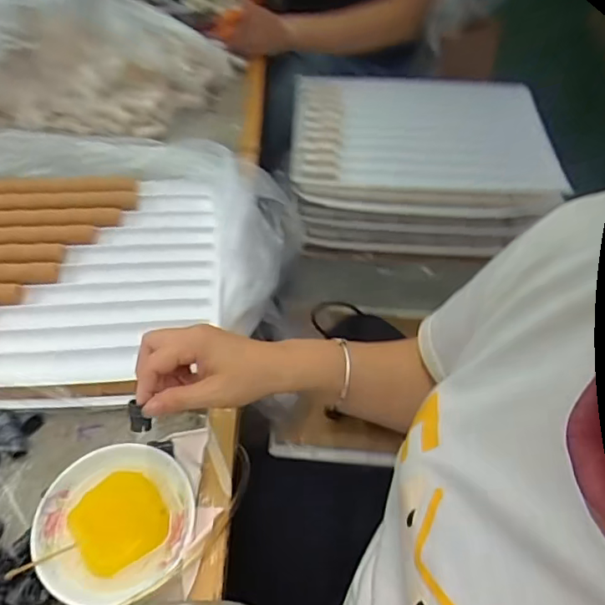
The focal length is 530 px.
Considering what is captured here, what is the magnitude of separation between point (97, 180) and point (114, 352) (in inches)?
11.08

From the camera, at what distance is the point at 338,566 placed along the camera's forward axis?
63.9cm

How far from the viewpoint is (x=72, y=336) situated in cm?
56.6

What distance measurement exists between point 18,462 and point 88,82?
1.942 ft

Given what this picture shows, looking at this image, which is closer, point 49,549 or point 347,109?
point 49,549

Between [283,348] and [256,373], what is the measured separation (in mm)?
35

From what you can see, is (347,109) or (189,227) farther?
(347,109)

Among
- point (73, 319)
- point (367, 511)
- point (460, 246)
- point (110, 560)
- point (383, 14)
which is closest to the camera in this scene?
point (110, 560)

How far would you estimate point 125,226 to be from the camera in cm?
67.2

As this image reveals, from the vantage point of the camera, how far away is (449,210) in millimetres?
879

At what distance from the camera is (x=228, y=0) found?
1148 millimetres

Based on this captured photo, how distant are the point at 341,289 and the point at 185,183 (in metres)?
0.396

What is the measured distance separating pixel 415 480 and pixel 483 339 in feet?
0.309

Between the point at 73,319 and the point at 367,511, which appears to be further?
the point at 367,511

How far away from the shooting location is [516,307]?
0.292 m

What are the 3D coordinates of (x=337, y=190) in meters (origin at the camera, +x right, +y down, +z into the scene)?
(0.057, -0.182, 0.863)

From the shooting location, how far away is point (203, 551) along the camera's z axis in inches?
17.40

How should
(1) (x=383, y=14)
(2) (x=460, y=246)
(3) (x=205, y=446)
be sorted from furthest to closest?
(1) (x=383, y=14), (2) (x=460, y=246), (3) (x=205, y=446)

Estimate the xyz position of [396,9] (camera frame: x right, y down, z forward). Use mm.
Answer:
(191, -595, 1076)

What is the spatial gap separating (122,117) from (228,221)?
0.308 m

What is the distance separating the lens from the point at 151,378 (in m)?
0.418

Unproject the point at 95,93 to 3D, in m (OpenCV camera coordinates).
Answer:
(-0.323, -0.327, 0.829)

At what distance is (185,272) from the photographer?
2.048ft
